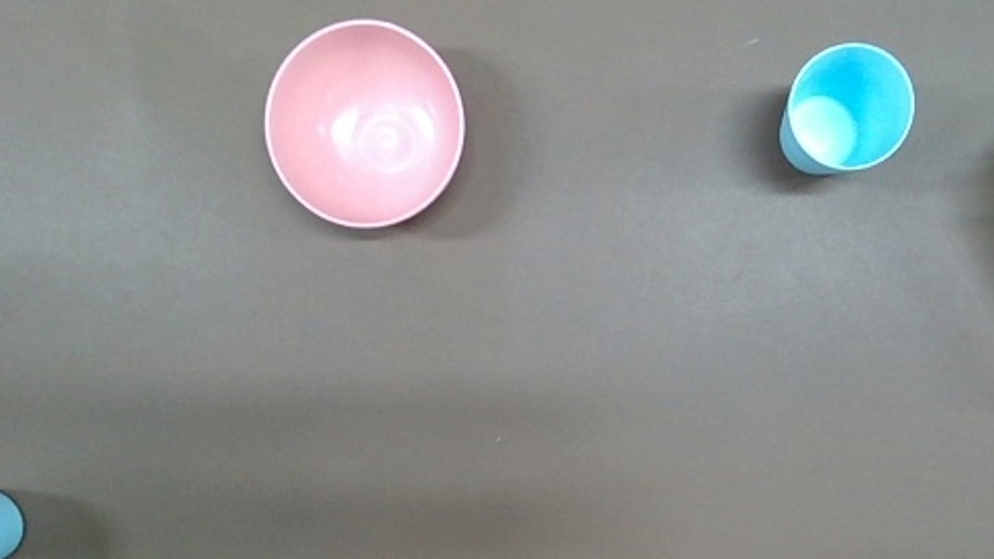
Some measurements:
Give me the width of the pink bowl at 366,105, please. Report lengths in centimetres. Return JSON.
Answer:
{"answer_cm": 13.3}
